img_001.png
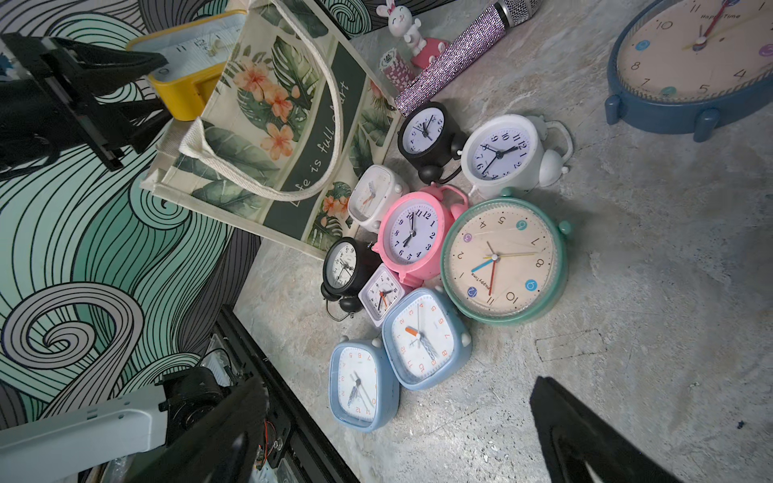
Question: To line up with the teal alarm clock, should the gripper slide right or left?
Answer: right

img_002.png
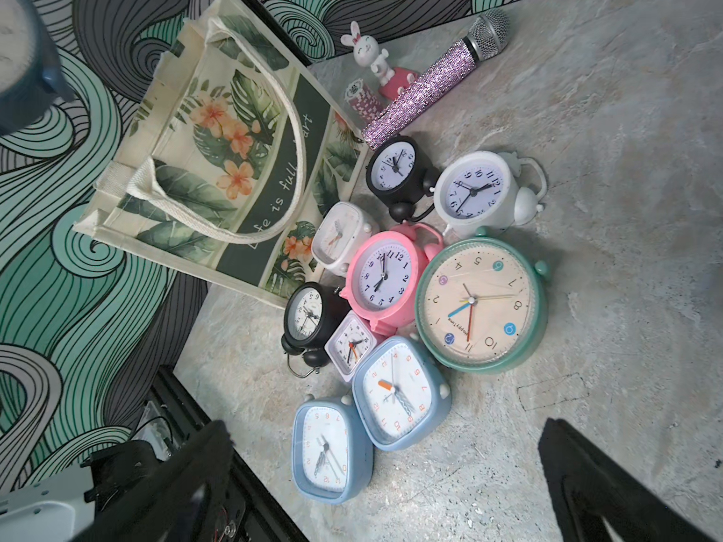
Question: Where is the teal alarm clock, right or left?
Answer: right

